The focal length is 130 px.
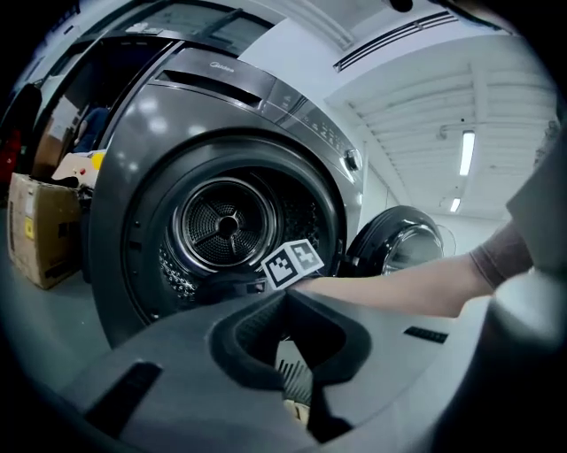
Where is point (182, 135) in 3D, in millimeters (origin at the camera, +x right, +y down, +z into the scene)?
(-131, -117, 130)

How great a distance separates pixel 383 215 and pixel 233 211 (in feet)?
2.007

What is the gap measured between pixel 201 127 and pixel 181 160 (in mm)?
52

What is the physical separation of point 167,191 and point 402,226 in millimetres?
522

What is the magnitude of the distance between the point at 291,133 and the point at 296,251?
0.688ft

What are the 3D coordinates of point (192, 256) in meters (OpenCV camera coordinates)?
(-0.417, 0.141, 0.538)

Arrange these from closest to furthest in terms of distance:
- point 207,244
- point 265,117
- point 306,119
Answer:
point 265,117 < point 306,119 < point 207,244

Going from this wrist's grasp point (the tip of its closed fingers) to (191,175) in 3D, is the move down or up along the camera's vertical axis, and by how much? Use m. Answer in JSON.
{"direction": "up", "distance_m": 0.121}

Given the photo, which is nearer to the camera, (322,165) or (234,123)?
(234,123)

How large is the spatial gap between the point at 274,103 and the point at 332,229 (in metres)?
0.303

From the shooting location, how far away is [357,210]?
37.3 cm

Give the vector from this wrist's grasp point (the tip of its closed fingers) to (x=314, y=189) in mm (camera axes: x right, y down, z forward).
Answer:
(58, -131, 168)

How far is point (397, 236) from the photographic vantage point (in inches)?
11.63

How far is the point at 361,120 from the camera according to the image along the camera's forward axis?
1.713 metres

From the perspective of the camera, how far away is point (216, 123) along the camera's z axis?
14.7 centimetres

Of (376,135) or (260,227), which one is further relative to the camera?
(376,135)

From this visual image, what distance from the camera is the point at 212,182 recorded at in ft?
1.833

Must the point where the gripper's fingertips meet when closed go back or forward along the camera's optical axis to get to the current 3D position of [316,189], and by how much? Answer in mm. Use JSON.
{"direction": "forward", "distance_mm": 171}

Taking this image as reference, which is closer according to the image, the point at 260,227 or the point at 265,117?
the point at 265,117

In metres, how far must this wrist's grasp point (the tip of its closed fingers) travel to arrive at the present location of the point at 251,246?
0.619

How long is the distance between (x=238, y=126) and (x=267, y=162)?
7.2 centimetres

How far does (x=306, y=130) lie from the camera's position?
0.740ft

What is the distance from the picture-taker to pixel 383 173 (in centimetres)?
263.1

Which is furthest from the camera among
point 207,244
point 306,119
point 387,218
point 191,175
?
point 207,244

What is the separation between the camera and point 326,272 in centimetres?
34.4

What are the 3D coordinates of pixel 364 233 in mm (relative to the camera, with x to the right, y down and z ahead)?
(216, 20, 323)

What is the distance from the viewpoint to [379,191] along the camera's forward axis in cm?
271.9
